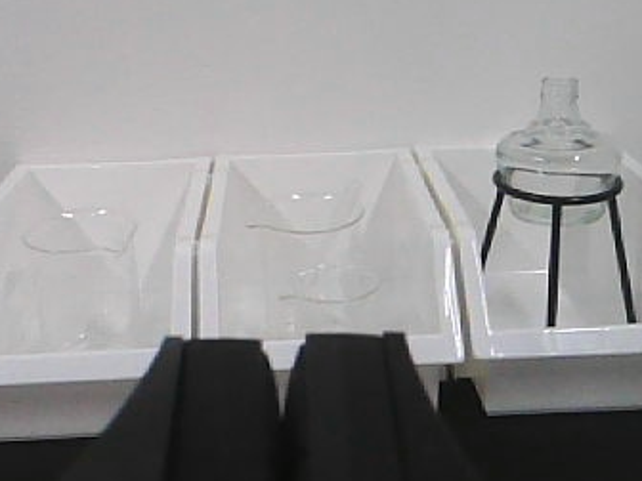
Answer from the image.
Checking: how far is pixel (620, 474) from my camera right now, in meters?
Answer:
0.54 meters.
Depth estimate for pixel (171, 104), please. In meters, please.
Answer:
0.72 meters.
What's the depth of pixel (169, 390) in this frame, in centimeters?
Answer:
10 centimeters.
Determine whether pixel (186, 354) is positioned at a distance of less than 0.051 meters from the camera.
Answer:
No.
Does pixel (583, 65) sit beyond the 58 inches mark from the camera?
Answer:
No.
